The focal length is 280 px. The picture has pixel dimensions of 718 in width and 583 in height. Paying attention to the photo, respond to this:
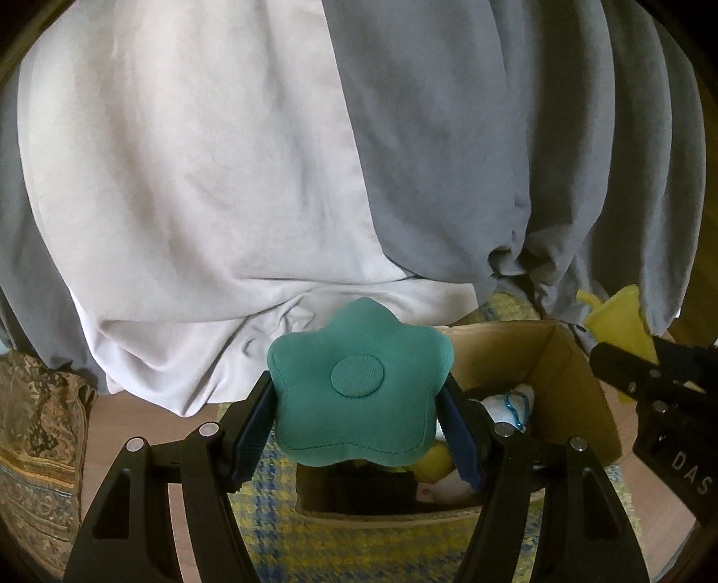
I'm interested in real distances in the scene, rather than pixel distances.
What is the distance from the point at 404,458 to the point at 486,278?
1.398 feet

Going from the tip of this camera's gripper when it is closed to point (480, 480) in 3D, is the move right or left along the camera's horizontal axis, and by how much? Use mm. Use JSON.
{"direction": "right", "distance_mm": 35}

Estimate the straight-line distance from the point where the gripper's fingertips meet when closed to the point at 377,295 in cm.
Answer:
28.6

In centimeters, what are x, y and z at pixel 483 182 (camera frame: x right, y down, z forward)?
(14.3, -13.6, 26.5)

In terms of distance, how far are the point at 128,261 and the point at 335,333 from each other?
220 millimetres

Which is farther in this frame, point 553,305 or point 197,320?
point 553,305

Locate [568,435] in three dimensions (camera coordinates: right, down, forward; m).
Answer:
(0.201, 0.124, 0.181)

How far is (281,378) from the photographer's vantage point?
10.6cm

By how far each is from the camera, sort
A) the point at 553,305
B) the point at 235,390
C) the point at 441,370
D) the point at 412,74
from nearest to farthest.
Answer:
the point at 441,370 < the point at 412,74 < the point at 235,390 < the point at 553,305

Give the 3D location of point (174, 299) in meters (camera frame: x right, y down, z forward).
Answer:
(-0.188, -0.005, 0.243)

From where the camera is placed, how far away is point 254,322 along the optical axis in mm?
379

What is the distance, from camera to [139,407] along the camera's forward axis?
1.100 feet

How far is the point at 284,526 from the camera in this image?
21.7 centimetres

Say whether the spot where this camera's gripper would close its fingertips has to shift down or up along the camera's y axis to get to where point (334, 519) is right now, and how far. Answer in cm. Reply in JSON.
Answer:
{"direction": "down", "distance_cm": 8.4}

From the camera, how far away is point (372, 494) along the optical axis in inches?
8.71

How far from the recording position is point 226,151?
0.206m

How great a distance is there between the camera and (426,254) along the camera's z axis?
1.257ft

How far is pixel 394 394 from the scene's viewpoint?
0.096 m

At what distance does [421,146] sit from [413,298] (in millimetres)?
228

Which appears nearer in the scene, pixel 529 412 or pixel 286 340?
pixel 286 340

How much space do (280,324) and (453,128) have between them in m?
0.341

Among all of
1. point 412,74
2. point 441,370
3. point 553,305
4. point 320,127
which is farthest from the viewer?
point 553,305

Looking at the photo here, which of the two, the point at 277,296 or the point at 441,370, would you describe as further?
the point at 277,296

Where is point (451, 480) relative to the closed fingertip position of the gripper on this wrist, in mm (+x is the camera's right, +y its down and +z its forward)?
(81, 116, 60)

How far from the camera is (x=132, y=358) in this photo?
0.256 meters

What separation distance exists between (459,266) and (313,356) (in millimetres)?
327

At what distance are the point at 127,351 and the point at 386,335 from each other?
32.6cm
